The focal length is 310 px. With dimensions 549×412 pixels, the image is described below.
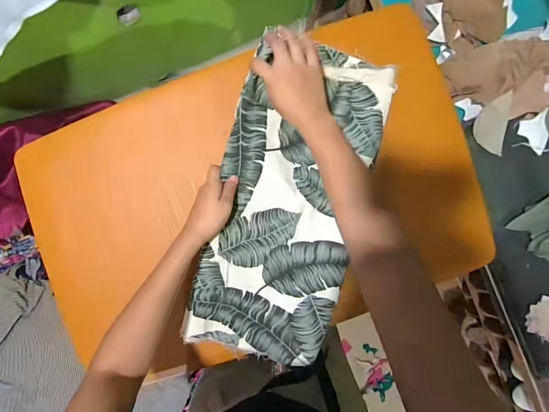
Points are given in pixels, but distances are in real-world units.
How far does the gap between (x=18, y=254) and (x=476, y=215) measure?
103.8 centimetres

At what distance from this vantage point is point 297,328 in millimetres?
509

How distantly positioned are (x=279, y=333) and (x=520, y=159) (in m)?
0.57

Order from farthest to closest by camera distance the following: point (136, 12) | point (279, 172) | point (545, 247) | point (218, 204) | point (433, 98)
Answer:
point (136, 12) → point (545, 247) → point (433, 98) → point (279, 172) → point (218, 204)

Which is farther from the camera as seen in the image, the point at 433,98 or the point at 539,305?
the point at 539,305

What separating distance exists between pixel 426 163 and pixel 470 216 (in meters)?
0.12

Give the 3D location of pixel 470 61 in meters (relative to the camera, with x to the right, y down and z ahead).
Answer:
(0.367, -0.276, 0.632)

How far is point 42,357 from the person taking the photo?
2.085 ft

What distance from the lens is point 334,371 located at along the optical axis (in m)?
0.58

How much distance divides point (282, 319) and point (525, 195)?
52.8cm

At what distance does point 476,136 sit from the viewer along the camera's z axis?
648 millimetres

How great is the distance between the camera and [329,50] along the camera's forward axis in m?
0.53

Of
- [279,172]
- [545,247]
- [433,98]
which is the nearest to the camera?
[279,172]

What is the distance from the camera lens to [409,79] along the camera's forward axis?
0.59 metres

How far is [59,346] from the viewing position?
0.65m

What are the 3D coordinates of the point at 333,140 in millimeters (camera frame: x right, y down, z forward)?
(72, -82, 395)

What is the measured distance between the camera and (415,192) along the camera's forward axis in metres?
0.64

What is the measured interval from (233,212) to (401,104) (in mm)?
390

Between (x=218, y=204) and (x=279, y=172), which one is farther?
(x=279, y=172)

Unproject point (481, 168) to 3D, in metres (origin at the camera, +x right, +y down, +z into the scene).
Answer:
(0.404, -0.075, 0.659)

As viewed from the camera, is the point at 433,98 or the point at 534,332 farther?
the point at 534,332

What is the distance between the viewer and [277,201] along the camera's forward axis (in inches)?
19.33

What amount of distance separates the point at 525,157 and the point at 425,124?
223 mm
